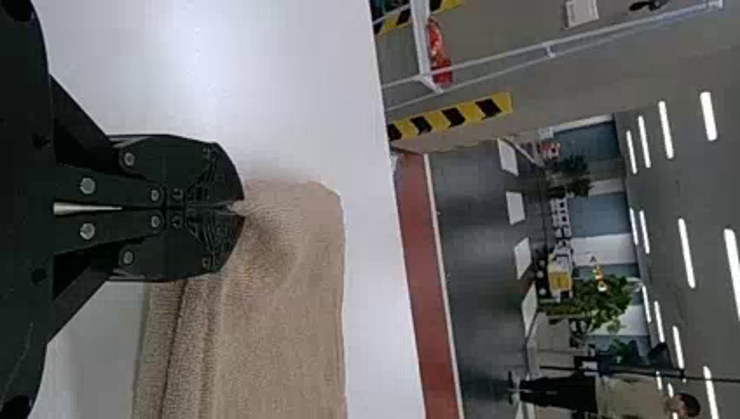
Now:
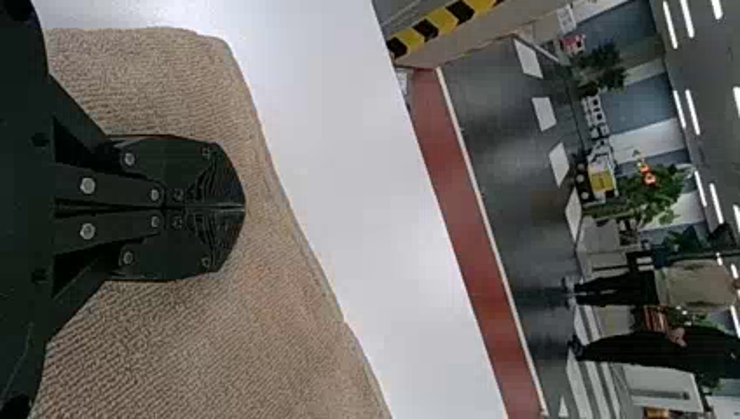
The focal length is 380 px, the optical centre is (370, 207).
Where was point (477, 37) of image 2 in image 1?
[464, 138]
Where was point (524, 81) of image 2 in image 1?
[501, 175]
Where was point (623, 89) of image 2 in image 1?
[588, 199]
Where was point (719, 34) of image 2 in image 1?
[670, 169]
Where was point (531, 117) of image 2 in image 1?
[502, 210]
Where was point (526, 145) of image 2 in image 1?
[494, 235]
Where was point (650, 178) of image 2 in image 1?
[602, 286]
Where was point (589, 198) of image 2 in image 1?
[545, 294]
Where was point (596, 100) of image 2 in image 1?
[563, 203]
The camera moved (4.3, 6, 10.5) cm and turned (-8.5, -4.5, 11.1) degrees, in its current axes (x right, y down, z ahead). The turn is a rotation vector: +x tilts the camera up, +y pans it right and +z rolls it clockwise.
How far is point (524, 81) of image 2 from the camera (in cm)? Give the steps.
Same point in image 1: (501, 175)
Lens distortion: small
Without the rotation = (501, 175) rotated by (8.5, 4.5, -11.1) degrees = (525, 86)
Disparity in y = 86 − 81 = 5 px, too small to triangulate
Depth ≈ 578.6 cm
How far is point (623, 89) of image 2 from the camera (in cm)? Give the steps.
Same point in image 1: (588, 199)
Lens distortion: small
Without the rotation = (588, 199) rotated by (8.5, 4.5, -11.1) degrees = (623, 92)
Disparity in y = 92 − 89 = 3 px, too small to triangulate
Depth ≈ 1201.4 cm
